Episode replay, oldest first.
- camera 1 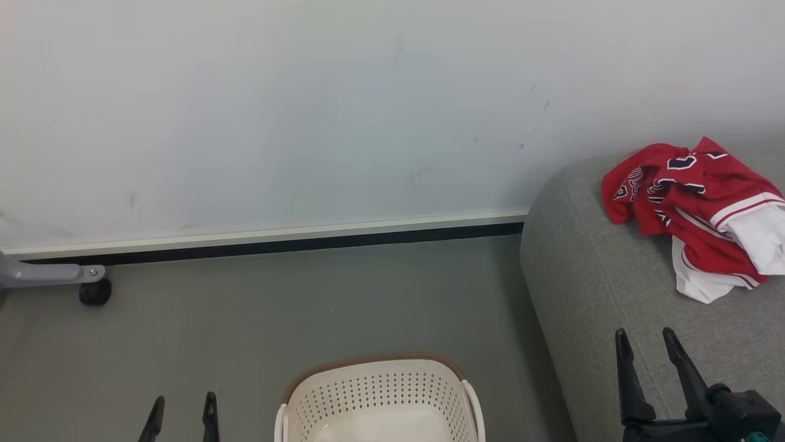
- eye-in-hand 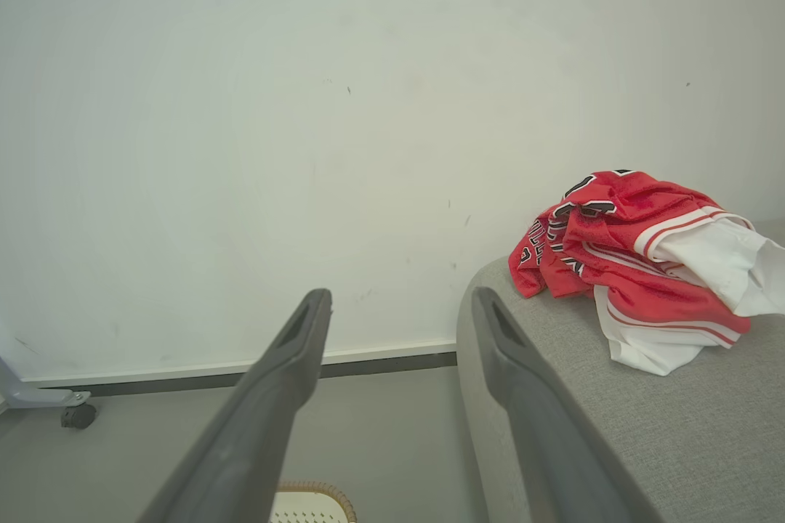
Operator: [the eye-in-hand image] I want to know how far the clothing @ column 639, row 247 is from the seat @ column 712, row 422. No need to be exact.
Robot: 15 cm
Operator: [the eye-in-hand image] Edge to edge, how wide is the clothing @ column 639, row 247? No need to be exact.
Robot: 19 cm
